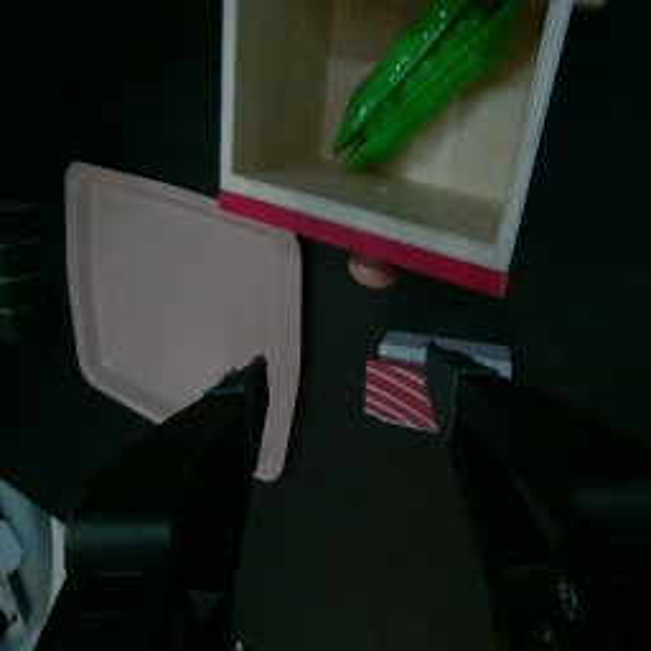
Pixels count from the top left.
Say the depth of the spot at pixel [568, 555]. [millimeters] 73
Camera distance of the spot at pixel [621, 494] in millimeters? 71
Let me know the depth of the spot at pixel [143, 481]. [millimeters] 77
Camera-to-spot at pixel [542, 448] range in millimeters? 80
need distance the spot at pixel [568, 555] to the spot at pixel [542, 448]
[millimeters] 15
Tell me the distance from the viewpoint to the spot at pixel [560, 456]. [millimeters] 77
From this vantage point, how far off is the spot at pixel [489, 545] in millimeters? 105
